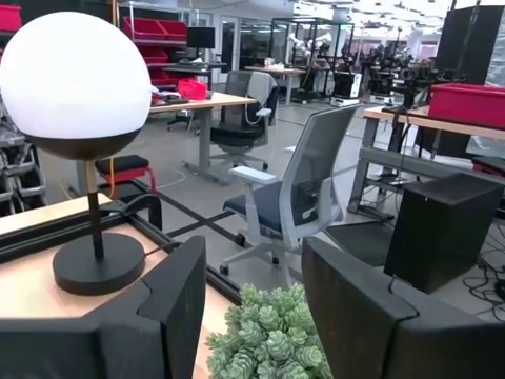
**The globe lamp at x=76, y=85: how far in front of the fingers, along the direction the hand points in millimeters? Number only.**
332

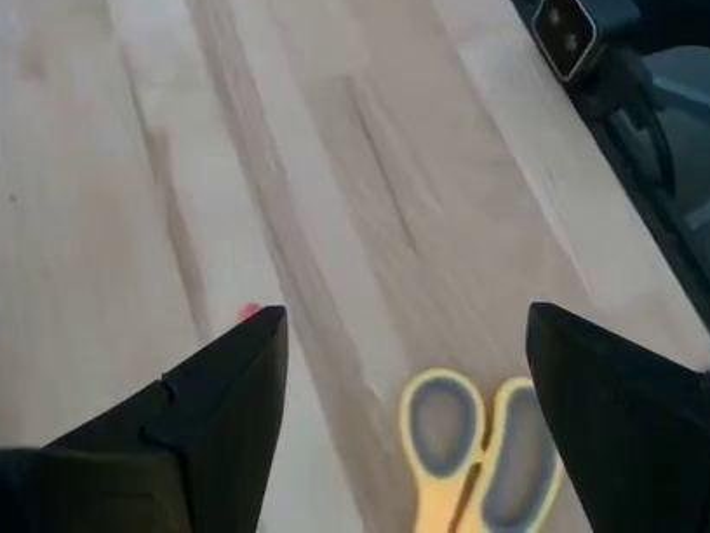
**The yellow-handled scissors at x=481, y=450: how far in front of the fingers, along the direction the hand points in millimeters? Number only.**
107

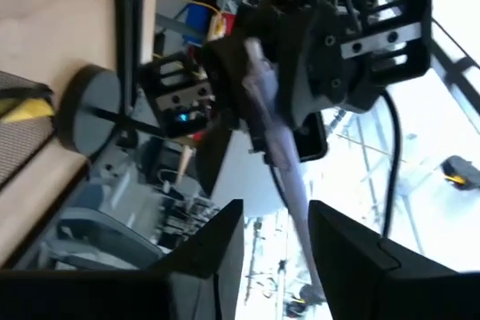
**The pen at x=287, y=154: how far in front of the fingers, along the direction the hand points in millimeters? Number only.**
24

